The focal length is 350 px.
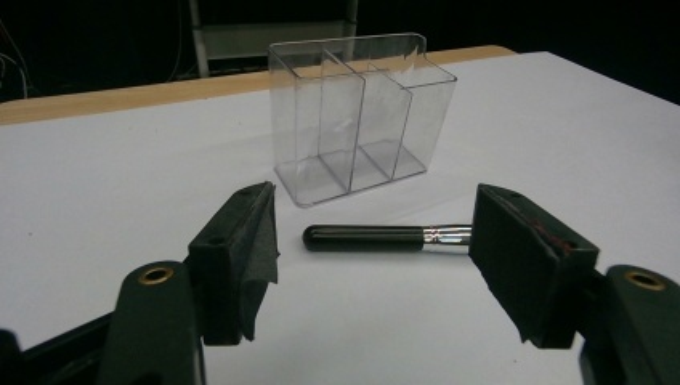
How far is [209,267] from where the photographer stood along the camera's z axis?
71 millimetres
